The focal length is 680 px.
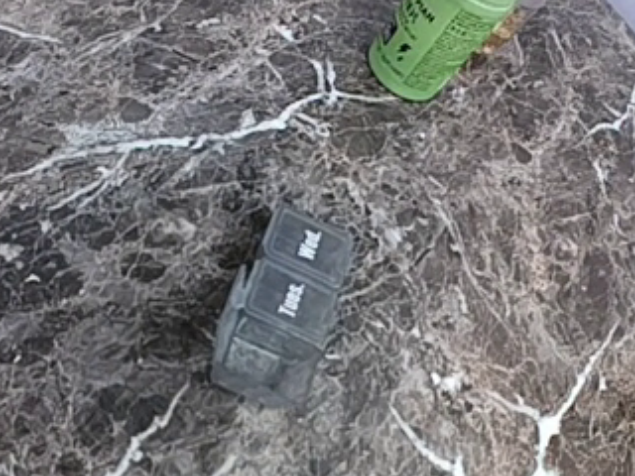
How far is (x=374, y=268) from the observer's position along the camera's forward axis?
339mm

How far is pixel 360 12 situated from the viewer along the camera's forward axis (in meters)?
0.429

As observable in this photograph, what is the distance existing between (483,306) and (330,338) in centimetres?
9.7

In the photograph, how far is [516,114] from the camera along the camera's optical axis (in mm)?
450

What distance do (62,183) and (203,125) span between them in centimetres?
7.9

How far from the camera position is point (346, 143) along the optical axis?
36.9 centimetres

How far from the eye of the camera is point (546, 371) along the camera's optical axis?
360 millimetres

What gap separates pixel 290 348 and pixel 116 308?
0.075 meters

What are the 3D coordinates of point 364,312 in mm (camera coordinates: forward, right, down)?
(325, 22, 35)

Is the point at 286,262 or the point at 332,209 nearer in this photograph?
the point at 286,262

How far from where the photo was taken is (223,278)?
11.88 inches

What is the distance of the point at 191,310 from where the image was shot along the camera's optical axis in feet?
0.947

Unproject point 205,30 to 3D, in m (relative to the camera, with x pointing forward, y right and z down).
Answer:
(0.366, -0.060, -0.116)

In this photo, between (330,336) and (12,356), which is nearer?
(12,356)

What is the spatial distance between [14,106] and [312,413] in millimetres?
198

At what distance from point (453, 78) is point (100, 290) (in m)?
0.275

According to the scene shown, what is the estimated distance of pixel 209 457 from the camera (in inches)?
10.35

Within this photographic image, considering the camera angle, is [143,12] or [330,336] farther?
[143,12]

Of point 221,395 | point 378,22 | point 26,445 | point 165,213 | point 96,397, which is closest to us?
point 26,445

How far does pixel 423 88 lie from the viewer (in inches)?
15.61

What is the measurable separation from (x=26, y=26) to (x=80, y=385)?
190 millimetres

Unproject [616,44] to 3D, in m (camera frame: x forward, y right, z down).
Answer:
(0.573, 0.277, -0.179)

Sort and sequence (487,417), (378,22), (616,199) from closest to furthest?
1. (487,417)
2. (378,22)
3. (616,199)
